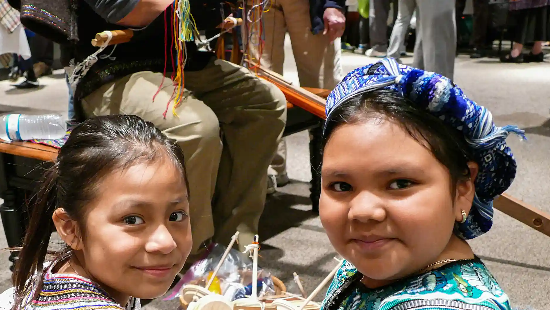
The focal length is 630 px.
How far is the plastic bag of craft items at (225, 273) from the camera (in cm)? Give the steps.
Endpoints: (166, 295), (273, 291)
Physical size ≈ 33.9 cm
Size in pixels = √((273 − 166)² + (295 − 291)²) = 107 px
Distance from the camera = focal length × physical size ÷ size in pixels = 630 × 33.9 ÷ 107 = 199.6 cm
